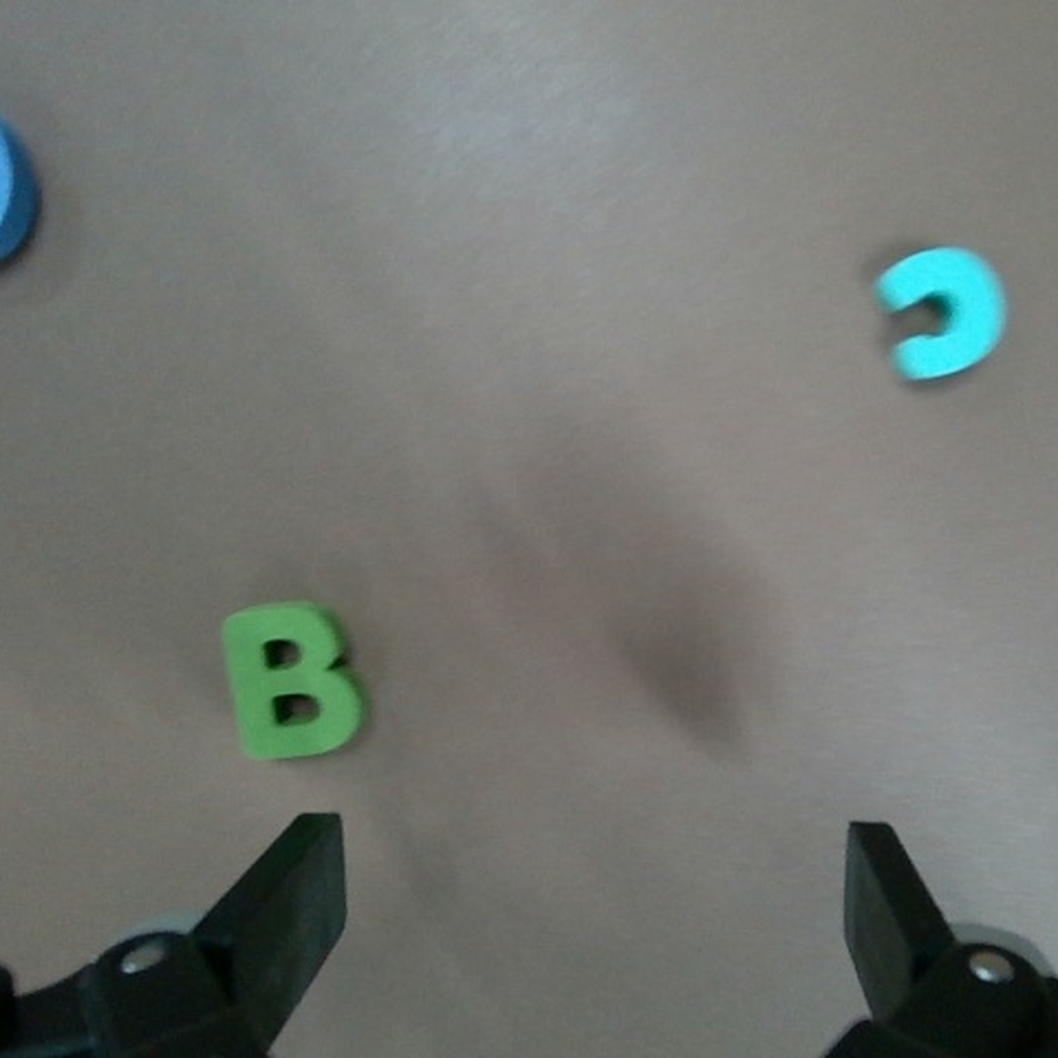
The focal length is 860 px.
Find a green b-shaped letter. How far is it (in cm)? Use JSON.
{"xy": [298, 699], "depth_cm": 17.8}
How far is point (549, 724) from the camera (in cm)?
18.4
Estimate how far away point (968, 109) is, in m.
0.17
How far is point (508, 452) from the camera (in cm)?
17.7
